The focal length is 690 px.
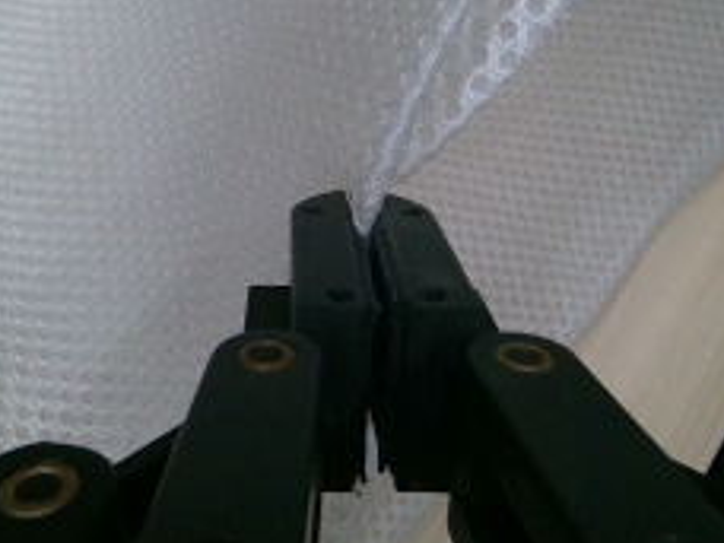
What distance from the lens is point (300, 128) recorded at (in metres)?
0.169

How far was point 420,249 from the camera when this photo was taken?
0.315ft

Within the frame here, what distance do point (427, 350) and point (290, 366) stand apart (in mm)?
18

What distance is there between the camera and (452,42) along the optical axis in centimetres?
13.2

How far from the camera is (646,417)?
192 millimetres

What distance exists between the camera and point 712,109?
0.215m

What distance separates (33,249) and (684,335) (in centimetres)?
17.8

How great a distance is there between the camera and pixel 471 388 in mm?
76

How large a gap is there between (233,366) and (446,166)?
13.5 centimetres

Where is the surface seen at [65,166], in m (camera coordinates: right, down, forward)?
(-0.080, -0.028, 0.178)

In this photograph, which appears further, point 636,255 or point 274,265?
point 636,255

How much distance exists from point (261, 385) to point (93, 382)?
110 mm

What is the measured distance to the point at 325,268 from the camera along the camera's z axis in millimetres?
91

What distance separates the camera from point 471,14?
13.3 cm

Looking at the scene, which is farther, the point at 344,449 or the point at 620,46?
the point at 620,46

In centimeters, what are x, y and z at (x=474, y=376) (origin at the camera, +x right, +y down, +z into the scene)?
(1.2, 1.1, 7.5)

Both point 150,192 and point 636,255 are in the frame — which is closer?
point 150,192

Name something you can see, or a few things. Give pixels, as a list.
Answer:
- mesh [112,109]
